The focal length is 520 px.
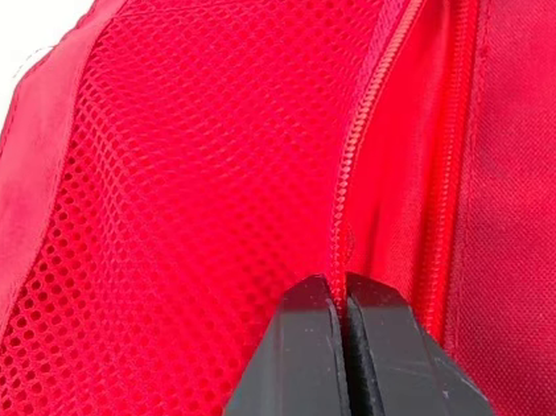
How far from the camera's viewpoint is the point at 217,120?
132 millimetres

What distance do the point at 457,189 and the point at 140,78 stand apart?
0.294 ft

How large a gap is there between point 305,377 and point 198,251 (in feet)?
0.183

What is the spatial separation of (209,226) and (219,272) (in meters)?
0.012

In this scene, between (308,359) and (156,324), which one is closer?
(308,359)

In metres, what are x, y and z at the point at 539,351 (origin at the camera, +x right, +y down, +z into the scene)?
(0.051, 0.028, 0.099)

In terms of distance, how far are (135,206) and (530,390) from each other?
0.309ft

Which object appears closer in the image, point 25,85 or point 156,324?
point 156,324

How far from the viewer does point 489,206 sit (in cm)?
11.1

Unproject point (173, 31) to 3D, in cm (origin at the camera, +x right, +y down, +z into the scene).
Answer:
(-3.0, -5.0, 15.0)

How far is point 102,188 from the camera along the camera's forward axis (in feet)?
0.445

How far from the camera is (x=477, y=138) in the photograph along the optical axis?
0.392 ft

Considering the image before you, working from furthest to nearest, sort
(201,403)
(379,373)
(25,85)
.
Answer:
(25,85), (201,403), (379,373)

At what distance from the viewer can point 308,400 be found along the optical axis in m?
0.060

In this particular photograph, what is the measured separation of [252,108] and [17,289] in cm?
7.5

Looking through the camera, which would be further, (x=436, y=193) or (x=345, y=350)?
(x=436, y=193)

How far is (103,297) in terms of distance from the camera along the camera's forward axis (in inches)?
4.73

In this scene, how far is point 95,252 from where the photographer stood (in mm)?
128

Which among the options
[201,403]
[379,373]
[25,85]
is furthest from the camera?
[25,85]

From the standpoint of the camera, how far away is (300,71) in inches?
5.03

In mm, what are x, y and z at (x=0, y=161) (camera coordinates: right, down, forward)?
(-95, -16, 179)

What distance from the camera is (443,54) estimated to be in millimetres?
122
